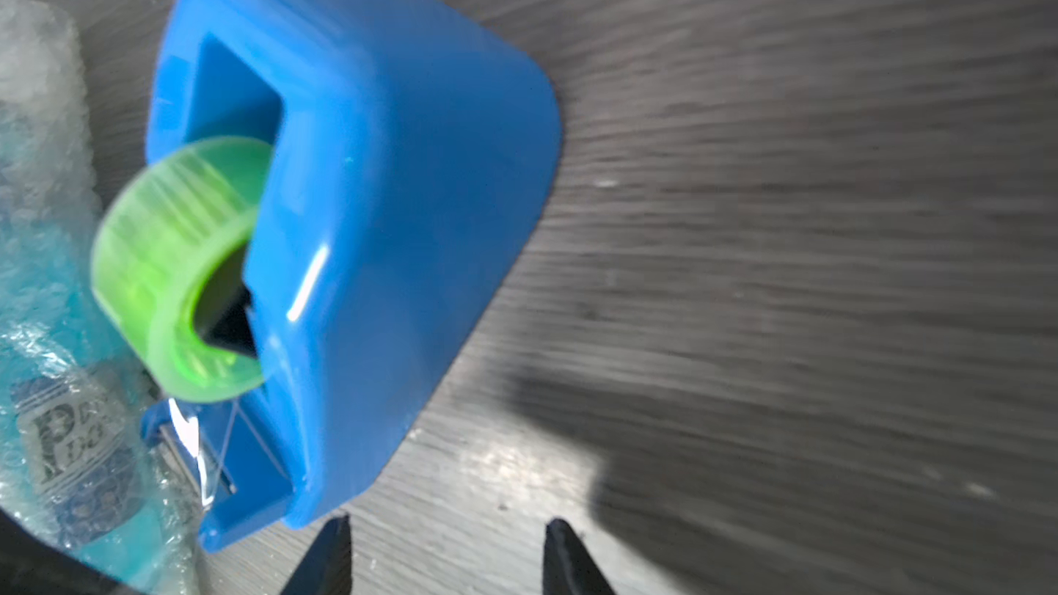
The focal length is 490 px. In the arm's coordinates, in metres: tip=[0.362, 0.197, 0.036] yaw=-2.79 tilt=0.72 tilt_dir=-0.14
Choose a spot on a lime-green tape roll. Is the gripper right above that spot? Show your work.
Lime-green tape roll: at (179, 221)
Spot straight below the gripper: (523, 482)
Gap right in the picture ≈ -0.026 m
Gap up in the picture ≈ 0.059 m
Picture right, in the arm's axes = (cos(yaw), sin(yaw)) = (cos(-2.79), sin(-2.79)) = (-0.939, -0.344)
Picture up, in the arm's axes = (-sin(yaw), cos(yaw)) = (0.344, -0.939)
Move = gap right · picture right + gap up · picture up = -0.026 · (-0.939, -0.344) + 0.059 · (0.344, -0.939) = (0.045, -0.046) m
Target = tip + move = (0.362, 0.197) + (0.045, -0.046) = (0.407, 0.151) m
Distance to move = √(0.045² + (-0.046)²) = 0.064 m
Lined up (within 0.02 m)? 0.064 ≥ 0.02, so no
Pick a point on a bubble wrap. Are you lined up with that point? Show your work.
Bubble wrap: at (12, 346)
Spot straight below the gripper: (523, 482)
Gap right in the picture ≈ -0.197 m
Gap up in the picture ≈ 0.004 m
Picture right, in the arm's axes = (cos(yaw), sin(yaw)) = (cos(-2.79), sin(-2.79)) = (-0.939, -0.344)
Picture up, in the arm's axes = (-sin(yaw), cos(yaw)) = (0.344, -0.939)
Move = gap right · picture right + gap up · picture up = -0.197 · (-0.939, -0.344) + 0.004 · (0.344, -0.939) = (0.186, 0.064) m
Target = tip + move = (0.362, 0.197) + (0.186, 0.064) = (0.548, 0.261) m
Distance to move = √(0.186² + 0.064²) = 0.197 m
Lined up (within 0.02 m)? 0.197 ≥ 0.02, so no
